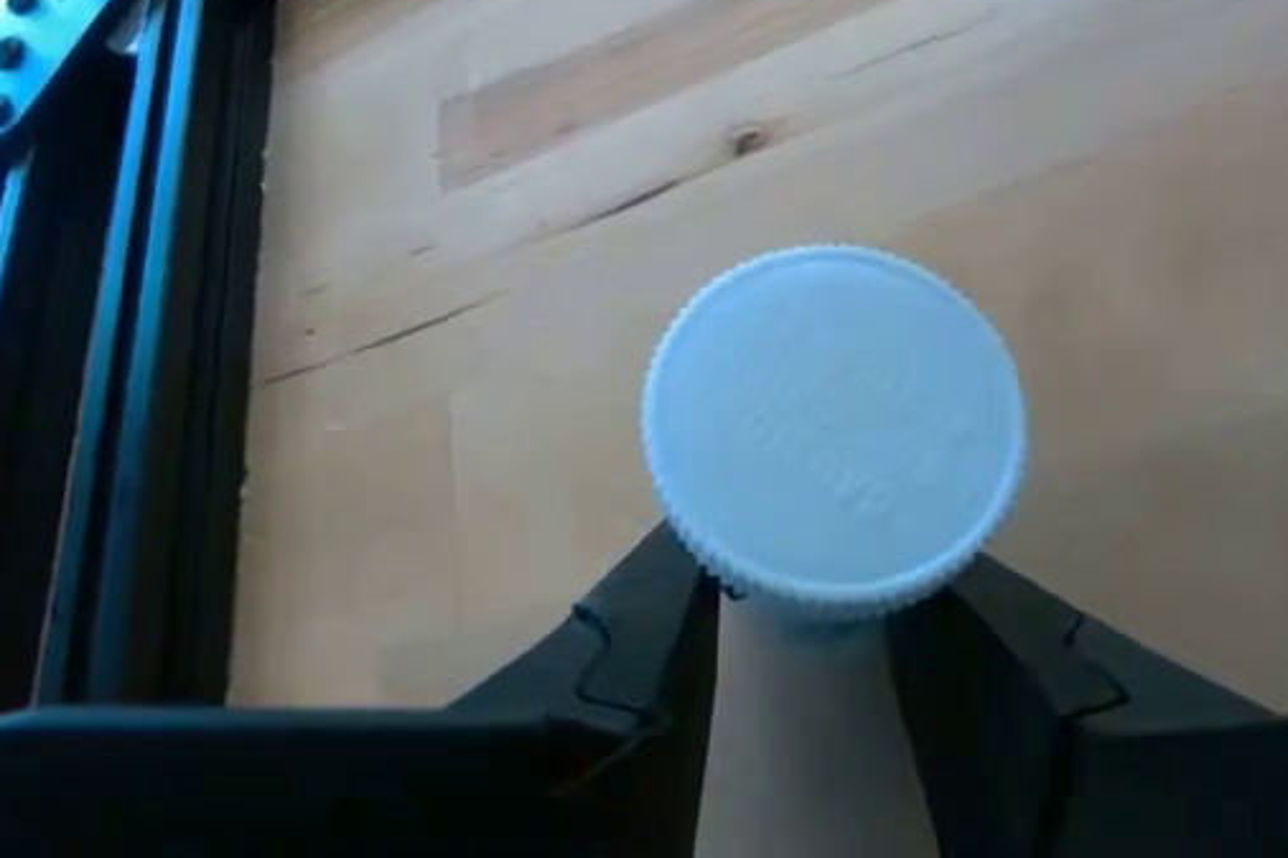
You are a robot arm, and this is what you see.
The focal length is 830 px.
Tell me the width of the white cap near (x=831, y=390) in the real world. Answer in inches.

1.2 in

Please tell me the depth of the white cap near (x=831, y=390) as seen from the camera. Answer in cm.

6.4 cm

